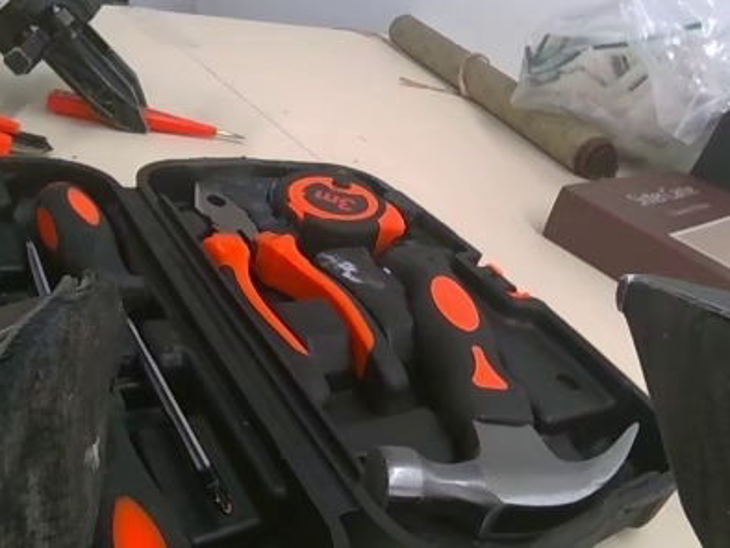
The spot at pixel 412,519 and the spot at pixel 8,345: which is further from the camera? the spot at pixel 412,519
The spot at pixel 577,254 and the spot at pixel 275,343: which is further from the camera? the spot at pixel 577,254
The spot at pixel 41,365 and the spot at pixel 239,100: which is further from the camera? the spot at pixel 239,100
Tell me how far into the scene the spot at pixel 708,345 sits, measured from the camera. 8.0 centimetres
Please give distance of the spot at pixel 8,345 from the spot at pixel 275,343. 18.8 centimetres
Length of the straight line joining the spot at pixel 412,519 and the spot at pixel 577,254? 29.1 centimetres
